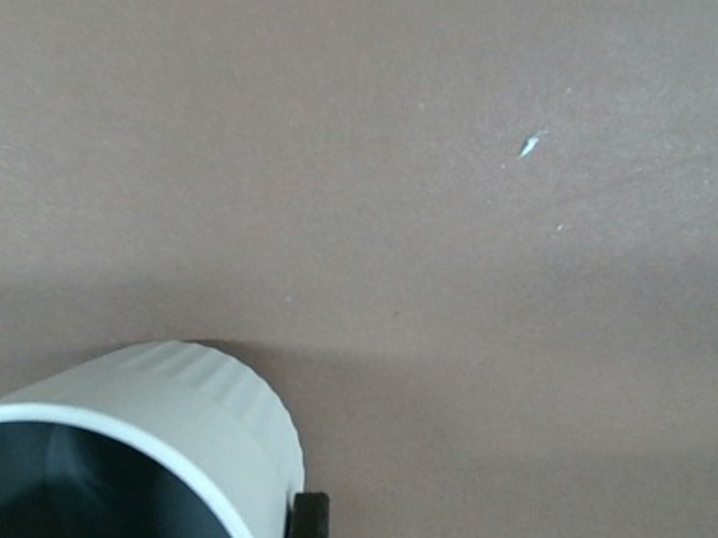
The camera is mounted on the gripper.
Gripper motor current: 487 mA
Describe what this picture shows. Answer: A pale cup with a dark inside and a ribbed base sits at the lower left of a plain brownish surface, with a small dark piece beside it at the bottom edge.
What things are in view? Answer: Pale cup, small dark piece, brownish surface, tiny pale flecks
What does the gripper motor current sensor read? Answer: The gripper motor current reads 487 mA.
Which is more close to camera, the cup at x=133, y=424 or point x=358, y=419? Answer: the cup at x=133, y=424
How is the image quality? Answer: Slightly soft and grainy
